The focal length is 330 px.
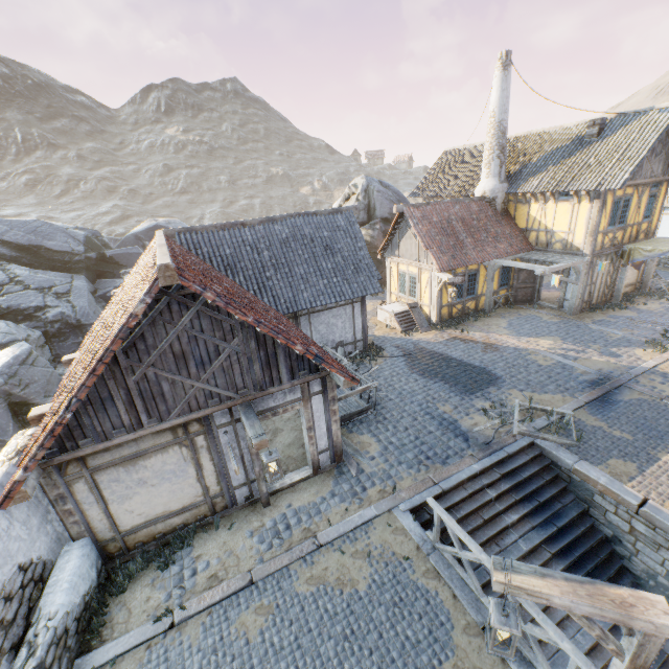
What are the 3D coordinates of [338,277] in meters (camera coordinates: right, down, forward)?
(0.14, -2.20, 12.94)

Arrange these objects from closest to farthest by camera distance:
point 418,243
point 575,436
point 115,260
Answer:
point 575,436 < point 418,243 < point 115,260

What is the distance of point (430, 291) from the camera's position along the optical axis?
54.2 ft

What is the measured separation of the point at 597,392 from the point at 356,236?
1010 centimetres

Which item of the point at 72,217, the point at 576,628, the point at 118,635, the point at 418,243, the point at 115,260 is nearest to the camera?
the point at 118,635

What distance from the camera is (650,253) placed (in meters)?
15.7

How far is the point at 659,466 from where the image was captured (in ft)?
26.8

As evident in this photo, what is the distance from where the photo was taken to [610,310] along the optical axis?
17.0 metres

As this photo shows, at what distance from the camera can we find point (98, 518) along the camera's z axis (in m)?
6.60

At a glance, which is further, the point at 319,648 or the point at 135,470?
the point at 135,470

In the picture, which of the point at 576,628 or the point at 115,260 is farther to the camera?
the point at 115,260

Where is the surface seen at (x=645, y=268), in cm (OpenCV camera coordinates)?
(1840, -393, 1980)

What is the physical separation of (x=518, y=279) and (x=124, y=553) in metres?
19.8

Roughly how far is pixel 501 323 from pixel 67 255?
25.5 metres

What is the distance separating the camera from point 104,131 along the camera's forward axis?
261 feet

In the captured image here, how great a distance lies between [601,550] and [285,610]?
24.8 ft

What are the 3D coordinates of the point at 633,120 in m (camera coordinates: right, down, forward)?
(13.35, -9.53, 14.91)

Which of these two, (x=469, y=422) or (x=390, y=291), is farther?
(x=390, y=291)

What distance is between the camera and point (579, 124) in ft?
55.7

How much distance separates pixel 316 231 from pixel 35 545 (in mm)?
11674

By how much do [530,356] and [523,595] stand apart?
38.7 ft

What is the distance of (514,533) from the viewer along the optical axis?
7.86 meters

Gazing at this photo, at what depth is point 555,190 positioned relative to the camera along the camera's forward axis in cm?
1573
